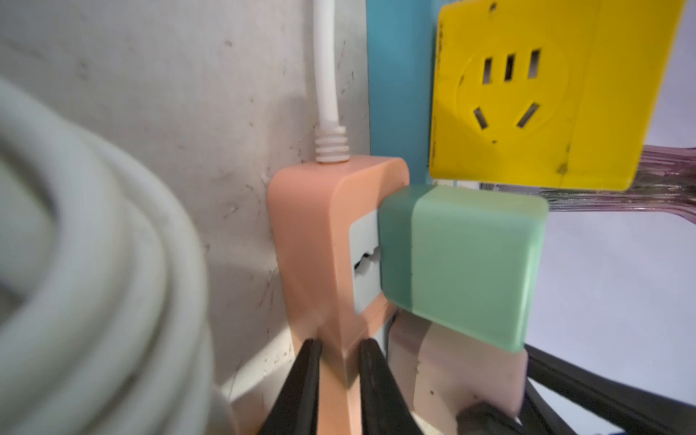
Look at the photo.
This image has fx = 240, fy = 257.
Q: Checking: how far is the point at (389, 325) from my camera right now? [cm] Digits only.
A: 10.5
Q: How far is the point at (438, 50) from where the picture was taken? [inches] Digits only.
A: 3.6
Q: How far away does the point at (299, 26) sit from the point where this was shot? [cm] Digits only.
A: 8.7
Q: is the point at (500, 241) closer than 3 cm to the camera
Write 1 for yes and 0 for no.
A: 0
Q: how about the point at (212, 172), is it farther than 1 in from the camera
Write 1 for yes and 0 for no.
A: 1
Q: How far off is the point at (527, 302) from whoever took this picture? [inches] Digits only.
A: 2.6
